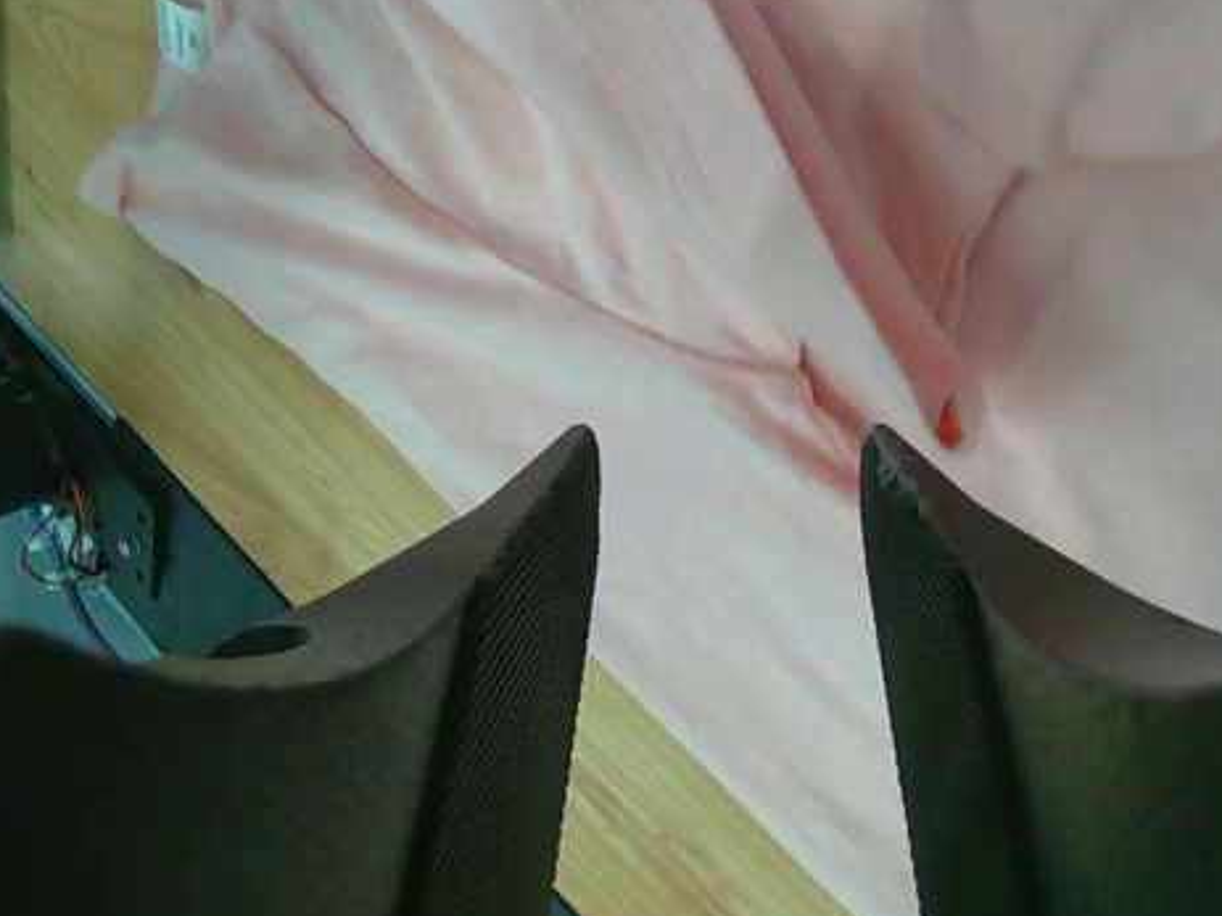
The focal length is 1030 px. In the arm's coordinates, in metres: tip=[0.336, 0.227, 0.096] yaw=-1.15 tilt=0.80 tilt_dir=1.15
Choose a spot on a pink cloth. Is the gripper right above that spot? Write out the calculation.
Pink cloth: pixel (671, 109)
Spot straight below the gripper: (883, 362)
Gap right in the picture ≈ -0.045 m
Gap up in the picture ≈ 0.043 m
Picture right, in the arm's axes = (cos(yaw), sin(yaw)) = (cos(-1.15), sin(-1.15)) = (0.408, -0.913)
Picture up, in the arm's axes = (-sin(yaw), cos(yaw)) = (0.913, 0.408)
Move = gap right × picture right + gap up × picture up = -0.045 × (0.408, -0.913) + 0.043 × (0.913, 0.408) = (0.021, 0.059) m
Target = tip + move = (0.336, 0.227) + (0.021, 0.059) = (0.357, 0.286) m
Distance to move = √(0.021² + 0.059²) = 0.063 m
Lined up (within 0.02 m)? 0.063 ≥ 0.02, so no
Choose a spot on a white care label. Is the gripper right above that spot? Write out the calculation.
White care label: pixel (183, 32)
Spot straight below the gripper: (883, 362)
Gap right in the picture ≈ -0.273 m
Gap up in the picture ≈ 0.055 m
Picture right, in the arm's axes = (cos(yaw), sin(yaw)) = (cos(-1.15), sin(-1.15)) = (0.408, -0.913)
Picture up, in the arm's axes = (-sin(yaw), cos(yaw)) = (0.913, 0.408)
Move = gap right × picture right + gap up × picture up = -0.273 × (0.408, -0.913) + 0.055 × (0.913, 0.408) = (-0.061, 0.272) m
Target = tip + move = (0.336, 0.227) + (-0.061, 0.272) = (0.275, 0.499) m
Distance to move = √((-0.061)² + 0.272²) = 0.279 m
Lined up (within 0.02 m)? 0.279 ≥ 0.02, so no
